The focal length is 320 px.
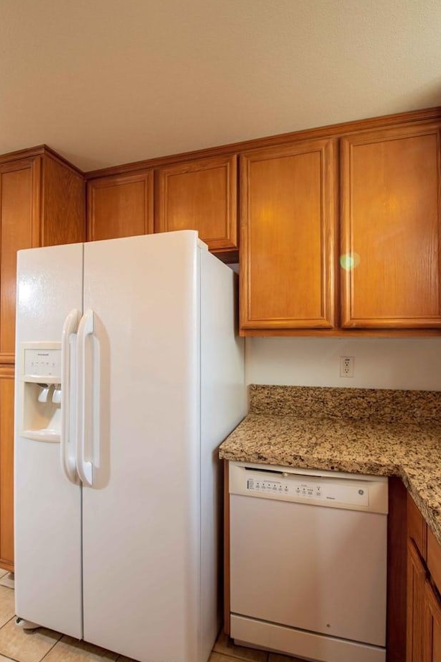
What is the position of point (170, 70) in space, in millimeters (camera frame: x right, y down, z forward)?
(-192, -1006, 1255)

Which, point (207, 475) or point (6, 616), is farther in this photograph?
point (6, 616)

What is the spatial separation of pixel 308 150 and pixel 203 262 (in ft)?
2.85

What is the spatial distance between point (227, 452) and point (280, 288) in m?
0.83

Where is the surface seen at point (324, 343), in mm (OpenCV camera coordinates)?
(603, 73, 1895)

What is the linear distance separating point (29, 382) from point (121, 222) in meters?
1.04

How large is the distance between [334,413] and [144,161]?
182 cm

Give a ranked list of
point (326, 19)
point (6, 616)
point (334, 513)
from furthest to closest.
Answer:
1. point (6, 616)
2. point (334, 513)
3. point (326, 19)

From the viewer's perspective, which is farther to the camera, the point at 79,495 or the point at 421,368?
the point at 421,368

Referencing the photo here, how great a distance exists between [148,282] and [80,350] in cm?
38

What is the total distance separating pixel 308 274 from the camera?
64.1 inches

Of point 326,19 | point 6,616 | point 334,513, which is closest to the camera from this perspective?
point 326,19

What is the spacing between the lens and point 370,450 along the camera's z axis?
134 cm

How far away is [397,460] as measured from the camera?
4.02 feet

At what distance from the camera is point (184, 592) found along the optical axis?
3.93 feet

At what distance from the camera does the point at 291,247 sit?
1650 millimetres

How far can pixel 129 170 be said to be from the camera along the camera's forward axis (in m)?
1.93

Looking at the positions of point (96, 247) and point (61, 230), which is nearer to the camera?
point (96, 247)

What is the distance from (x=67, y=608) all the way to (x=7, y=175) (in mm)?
2176

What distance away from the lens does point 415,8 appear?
103cm

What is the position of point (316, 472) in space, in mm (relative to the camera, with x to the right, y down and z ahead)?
(380, 558, 1282)

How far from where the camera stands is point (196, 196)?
71.3 inches

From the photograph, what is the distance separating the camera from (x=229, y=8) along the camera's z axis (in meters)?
1.02
